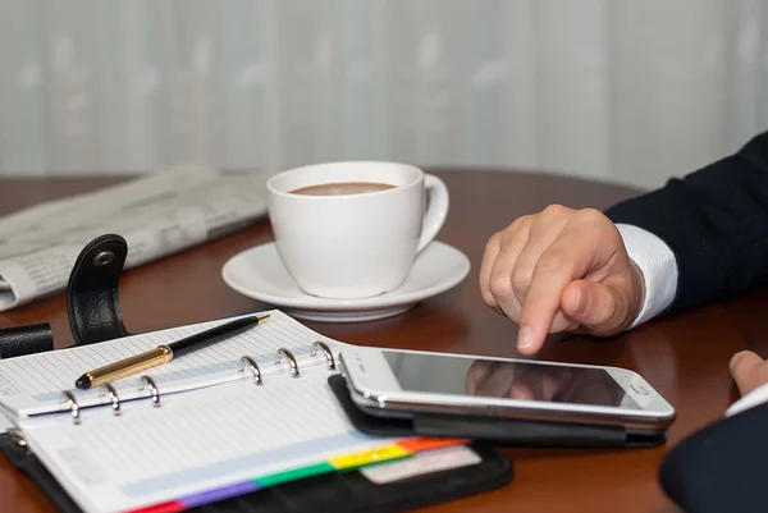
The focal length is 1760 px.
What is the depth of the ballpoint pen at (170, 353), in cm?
91.7
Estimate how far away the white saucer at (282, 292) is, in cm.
107.2
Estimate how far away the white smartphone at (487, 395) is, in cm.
85.8
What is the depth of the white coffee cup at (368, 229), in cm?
104.9
